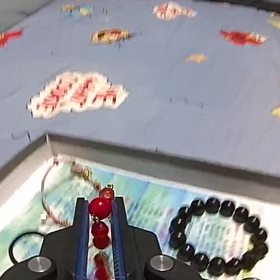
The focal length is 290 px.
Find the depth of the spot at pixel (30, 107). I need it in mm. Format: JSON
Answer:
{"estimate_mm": 446}
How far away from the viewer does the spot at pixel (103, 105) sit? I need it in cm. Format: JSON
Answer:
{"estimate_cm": 45}
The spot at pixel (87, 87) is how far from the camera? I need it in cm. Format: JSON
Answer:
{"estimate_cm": 49}
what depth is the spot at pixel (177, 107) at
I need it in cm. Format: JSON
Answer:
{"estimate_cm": 43}
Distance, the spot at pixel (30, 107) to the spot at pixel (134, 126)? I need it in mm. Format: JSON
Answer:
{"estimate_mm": 177}
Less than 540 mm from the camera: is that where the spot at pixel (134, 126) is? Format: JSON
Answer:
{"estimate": true}
